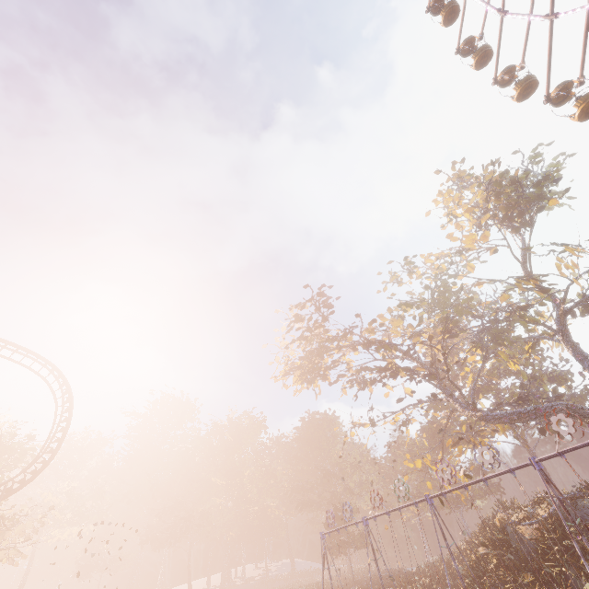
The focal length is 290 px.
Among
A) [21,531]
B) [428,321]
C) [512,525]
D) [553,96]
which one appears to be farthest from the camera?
[21,531]

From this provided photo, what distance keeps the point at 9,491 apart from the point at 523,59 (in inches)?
1991

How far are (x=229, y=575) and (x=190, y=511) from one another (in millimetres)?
39375

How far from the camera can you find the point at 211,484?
61.4 m

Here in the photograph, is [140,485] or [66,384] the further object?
[140,485]

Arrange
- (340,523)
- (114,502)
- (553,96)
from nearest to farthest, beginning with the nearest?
(553,96) → (340,523) → (114,502)

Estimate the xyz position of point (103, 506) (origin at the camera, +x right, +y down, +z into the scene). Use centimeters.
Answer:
(-3858, 4286, 5950)

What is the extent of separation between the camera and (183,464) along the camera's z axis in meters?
64.0

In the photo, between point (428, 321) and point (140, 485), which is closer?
point (428, 321)

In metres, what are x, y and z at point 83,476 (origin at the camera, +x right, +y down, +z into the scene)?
(-42.09, 36.22, 58.69)

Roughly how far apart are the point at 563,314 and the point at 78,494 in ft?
241

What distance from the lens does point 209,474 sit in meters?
62.8

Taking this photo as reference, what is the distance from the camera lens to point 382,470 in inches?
2498

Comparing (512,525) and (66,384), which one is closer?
(512,525)

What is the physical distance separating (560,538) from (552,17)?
28.9 metres

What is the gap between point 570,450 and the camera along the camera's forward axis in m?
10.5

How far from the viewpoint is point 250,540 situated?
7975 centimetres

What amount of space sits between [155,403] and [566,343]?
8064 centimetres

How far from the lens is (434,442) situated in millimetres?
51594

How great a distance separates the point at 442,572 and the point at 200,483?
1950 inches

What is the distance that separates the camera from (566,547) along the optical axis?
1606 cm

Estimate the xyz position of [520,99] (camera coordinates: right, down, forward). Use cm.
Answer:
(1725, -1486, 2248)

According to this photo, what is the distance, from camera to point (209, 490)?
62094 millimetres
